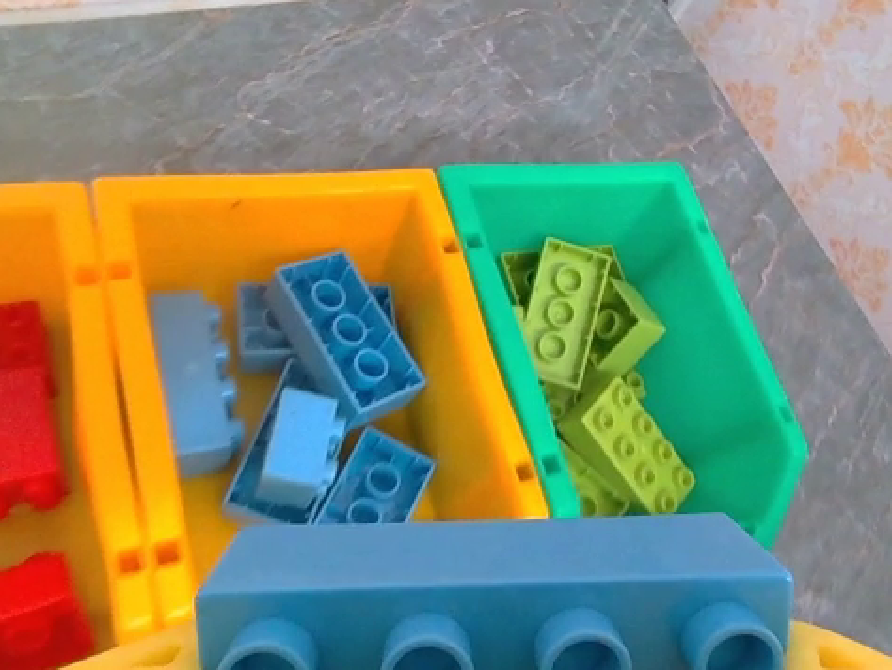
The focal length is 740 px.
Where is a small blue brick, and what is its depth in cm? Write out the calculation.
Location: (185, 324)
Edge pixels: (181, 292), (214, 470)
Apparent span = sqrt((214 - 181)^2 + (470 - 292)^2) = 181 px
Physical span: about 6.7 cm
Depth = focal length * physical span / apparent span = 740 * 6.7 / 181 = 27.4 cm
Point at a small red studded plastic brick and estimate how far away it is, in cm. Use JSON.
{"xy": [0, 456], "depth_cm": 23.5}
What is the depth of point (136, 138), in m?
0.333
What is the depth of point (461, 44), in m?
0.430
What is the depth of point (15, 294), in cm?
25.6
